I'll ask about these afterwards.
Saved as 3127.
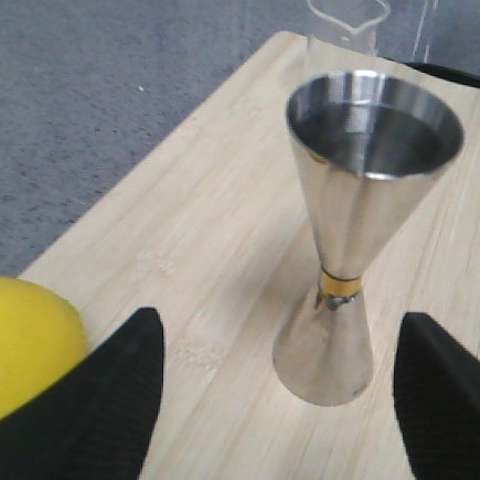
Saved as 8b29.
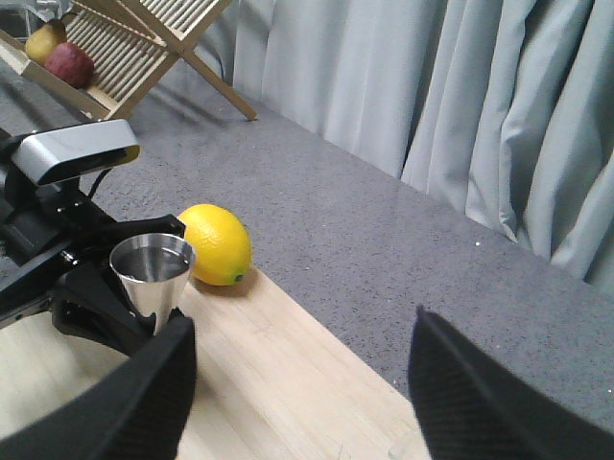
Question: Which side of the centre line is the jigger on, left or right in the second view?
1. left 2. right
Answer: 1

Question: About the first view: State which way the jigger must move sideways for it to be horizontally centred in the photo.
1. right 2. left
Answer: 2

